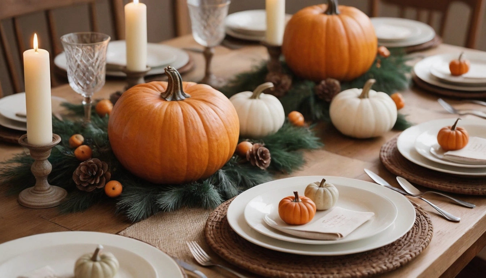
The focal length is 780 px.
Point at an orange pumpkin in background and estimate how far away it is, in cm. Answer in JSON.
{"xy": [173, 130], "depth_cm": 124.4}
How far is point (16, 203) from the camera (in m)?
1.243
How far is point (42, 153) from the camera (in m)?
1.213
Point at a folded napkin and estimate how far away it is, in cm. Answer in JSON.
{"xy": [323, 225], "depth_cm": 111.9}
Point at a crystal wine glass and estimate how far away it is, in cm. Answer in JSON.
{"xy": [86, 63], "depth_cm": 141.5}
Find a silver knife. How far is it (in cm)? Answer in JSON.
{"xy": [403, 192], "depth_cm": 129.3}
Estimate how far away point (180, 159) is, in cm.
125.6
